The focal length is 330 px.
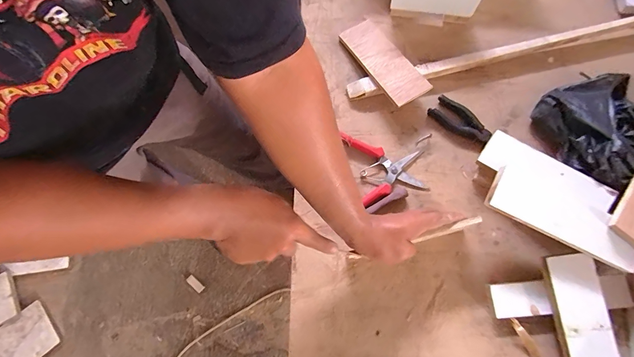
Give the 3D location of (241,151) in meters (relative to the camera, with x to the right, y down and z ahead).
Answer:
(-0.185, -0.065, 0.802)

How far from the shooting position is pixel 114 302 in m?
1.199

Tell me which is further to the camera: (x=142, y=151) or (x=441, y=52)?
(x=142, y=151)

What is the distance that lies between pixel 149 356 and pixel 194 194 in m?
1.103

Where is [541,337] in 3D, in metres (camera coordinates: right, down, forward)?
(0.327, 0.231, 0.476)

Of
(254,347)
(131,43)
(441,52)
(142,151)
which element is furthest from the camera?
(254,347)

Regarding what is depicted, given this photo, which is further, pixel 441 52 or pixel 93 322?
pixel 93 322

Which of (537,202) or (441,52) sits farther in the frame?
(441,52)

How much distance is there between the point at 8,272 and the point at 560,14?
1790 millimetres

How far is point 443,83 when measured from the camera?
595 mm

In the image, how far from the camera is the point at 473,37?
617 millimetres

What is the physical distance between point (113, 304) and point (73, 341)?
169mm

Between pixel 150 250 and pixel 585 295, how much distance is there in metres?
1.273

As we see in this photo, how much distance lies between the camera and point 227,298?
1.197 meters

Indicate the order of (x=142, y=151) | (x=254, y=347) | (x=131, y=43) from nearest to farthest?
(x=131, y=43)
(x=142, y=151)
(x=254, y=347)

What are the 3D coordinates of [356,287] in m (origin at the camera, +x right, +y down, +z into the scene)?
(0.062, 0.171, 0.515)

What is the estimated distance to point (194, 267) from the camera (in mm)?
1218

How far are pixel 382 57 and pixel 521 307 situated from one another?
0.457 m

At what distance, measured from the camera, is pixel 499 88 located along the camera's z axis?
0.592 m

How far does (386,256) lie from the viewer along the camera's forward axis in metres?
0.432

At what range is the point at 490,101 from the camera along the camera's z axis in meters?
0.582

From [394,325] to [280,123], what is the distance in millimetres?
362

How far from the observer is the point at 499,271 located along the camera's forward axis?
50.1cm
